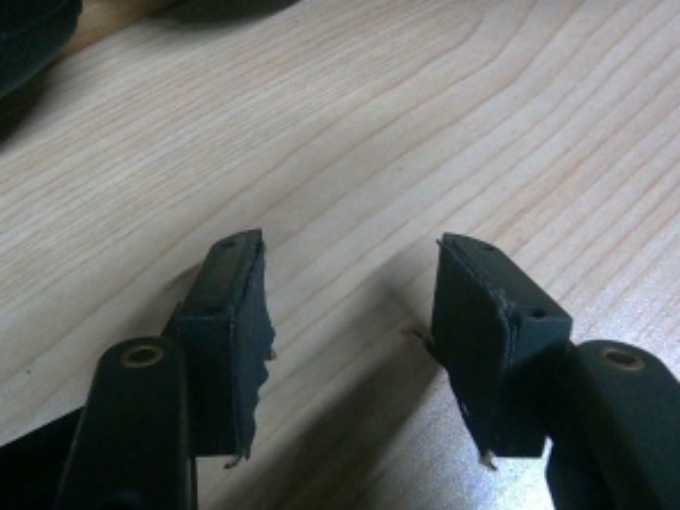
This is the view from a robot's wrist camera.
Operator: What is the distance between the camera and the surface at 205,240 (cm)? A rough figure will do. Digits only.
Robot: 11
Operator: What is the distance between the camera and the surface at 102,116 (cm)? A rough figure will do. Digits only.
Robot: 12
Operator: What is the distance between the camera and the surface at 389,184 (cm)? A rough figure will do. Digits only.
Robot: 13
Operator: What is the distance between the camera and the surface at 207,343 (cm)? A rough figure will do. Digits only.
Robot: 7
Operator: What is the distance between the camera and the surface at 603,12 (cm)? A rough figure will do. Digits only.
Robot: 16
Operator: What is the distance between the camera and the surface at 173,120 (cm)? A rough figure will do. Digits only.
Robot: 13
